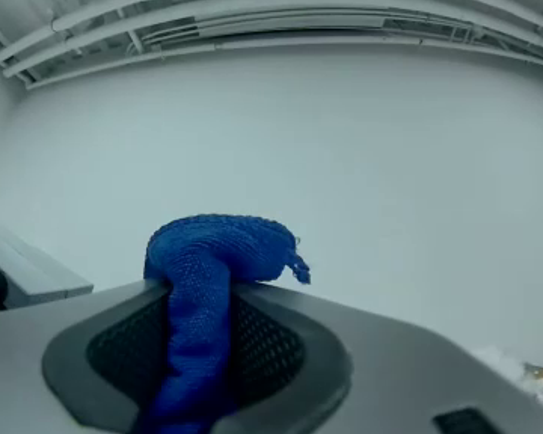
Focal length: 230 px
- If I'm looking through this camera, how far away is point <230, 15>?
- 1.052 m
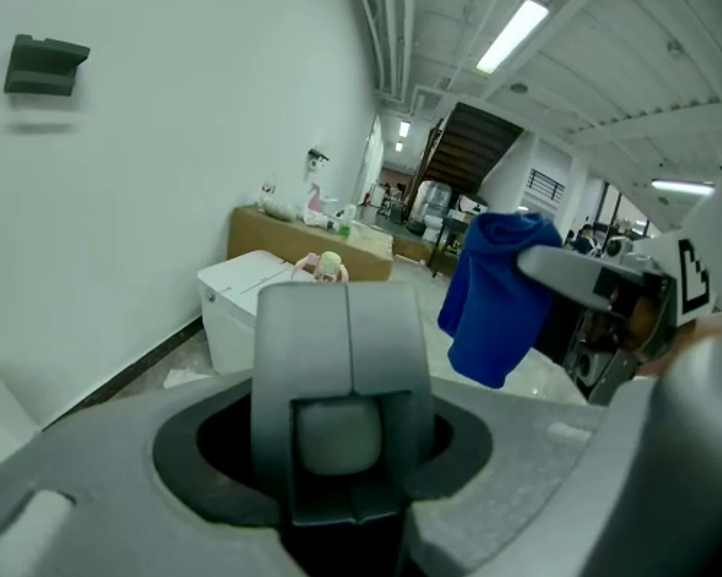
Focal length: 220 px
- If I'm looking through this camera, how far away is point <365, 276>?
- 0.945 m
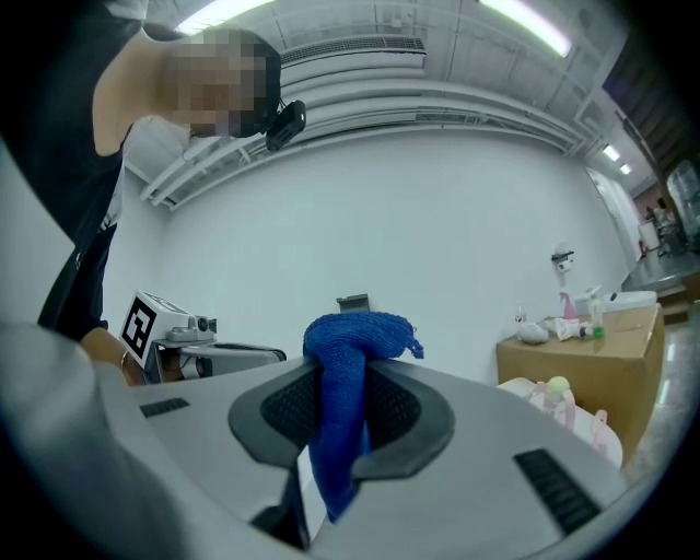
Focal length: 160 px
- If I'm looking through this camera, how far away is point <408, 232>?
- 1.022 m
